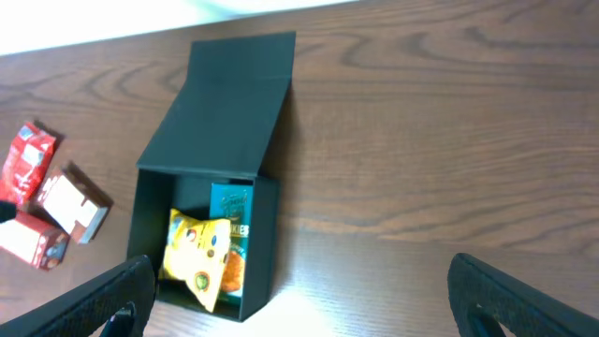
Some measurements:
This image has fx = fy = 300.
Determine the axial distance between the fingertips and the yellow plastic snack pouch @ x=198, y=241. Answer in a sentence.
Looking down the gripper's axis, the fingertips are behind the yellow plastic snack pouch @ x=198, y=241 by 260 mm.
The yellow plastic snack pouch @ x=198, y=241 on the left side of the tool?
yes
